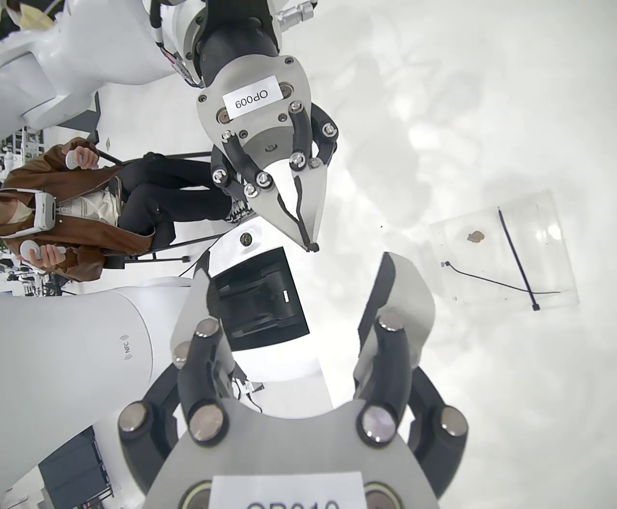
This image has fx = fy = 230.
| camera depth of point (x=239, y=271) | 72 cm |
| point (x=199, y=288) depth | 10 cm |
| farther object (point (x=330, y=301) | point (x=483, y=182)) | point (x=330, y=301) |
